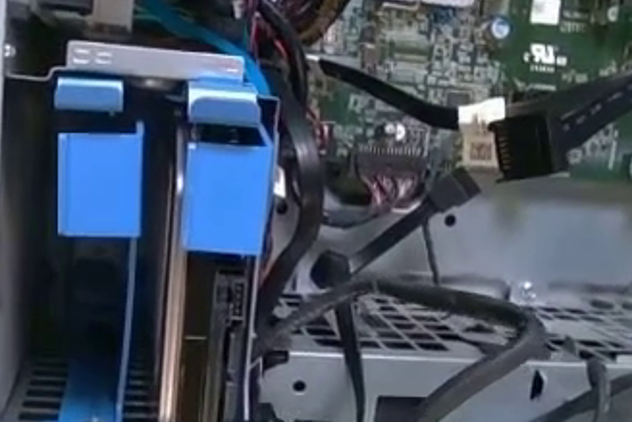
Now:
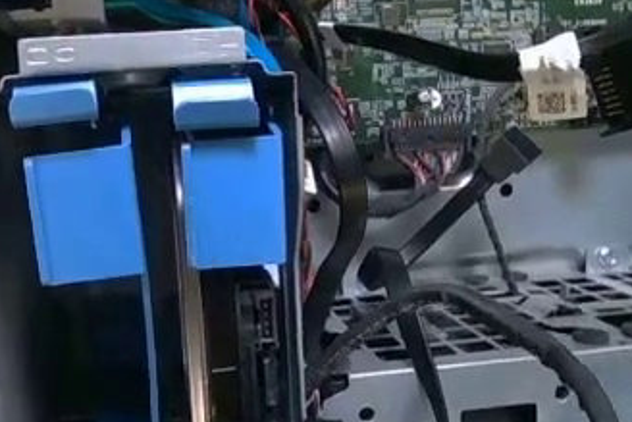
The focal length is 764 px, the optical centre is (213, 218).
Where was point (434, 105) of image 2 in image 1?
[398, 137]
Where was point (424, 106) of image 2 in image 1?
[389, 137]
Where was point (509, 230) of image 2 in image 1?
[447, 255]
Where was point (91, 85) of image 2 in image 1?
[120, 84]
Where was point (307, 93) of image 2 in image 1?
[287, 113]
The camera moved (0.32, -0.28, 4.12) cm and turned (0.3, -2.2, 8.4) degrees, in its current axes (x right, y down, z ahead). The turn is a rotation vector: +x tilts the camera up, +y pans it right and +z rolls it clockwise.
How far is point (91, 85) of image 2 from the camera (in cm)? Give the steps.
Match in image 1: (120, 84)
Lens distortion: small
Corrected for the turn = (120, 84) rotated by (-0.3, 2.2, -8.4) degrees = (131, 101)
Shift in x = 131 - 91 = 40 px
Pixels from centre = 131 - 213 = -82 px
Depth = (focal length * move right - pixels from centre * move ahead) / shift = (764 * 0.32 - (-82) * 4.12) / 40 = (244.48 - (-337.84)) / 40 = 582.32 / 40 = 14.6 cm
